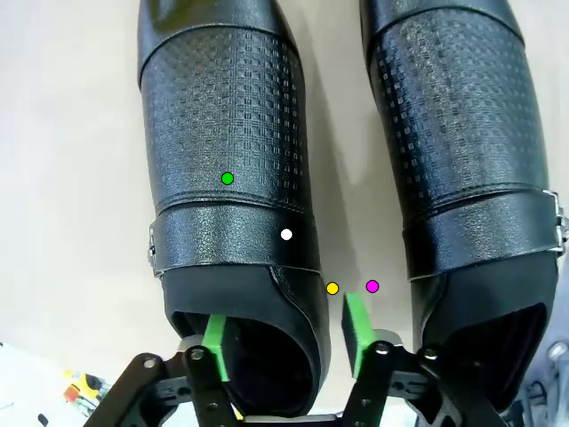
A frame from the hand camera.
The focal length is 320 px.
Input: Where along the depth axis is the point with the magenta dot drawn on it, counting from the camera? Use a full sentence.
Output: The distance from the camera to the point with the magenta dot drawn on it is 0.215 m.
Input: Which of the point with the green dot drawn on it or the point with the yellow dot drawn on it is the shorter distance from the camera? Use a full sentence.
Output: Of the point with the green dot drawn on it and the point with the yellow dot drawn on it, the shallower in depth is the point with the green dot drawn on it.
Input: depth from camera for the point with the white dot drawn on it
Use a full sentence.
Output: The camera is separated from the point with the white dot drawn on it by 0.121 m.
